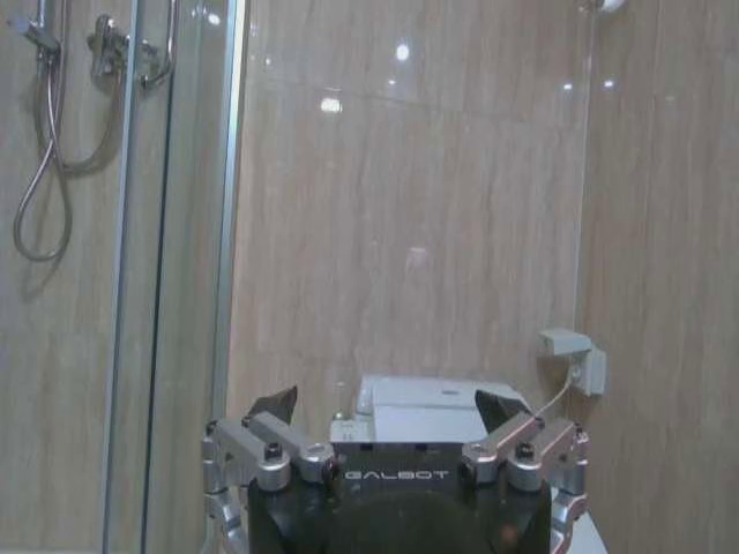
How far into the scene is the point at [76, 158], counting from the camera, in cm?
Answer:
95.2 centimeters
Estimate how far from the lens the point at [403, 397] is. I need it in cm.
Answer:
81.8 centimeters
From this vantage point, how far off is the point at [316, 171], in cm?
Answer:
104.2 centimeters
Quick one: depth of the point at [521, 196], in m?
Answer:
1.117 meters
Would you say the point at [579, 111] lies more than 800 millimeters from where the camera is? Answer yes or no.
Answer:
yes
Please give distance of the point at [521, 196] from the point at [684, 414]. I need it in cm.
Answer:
56.2 centimeters
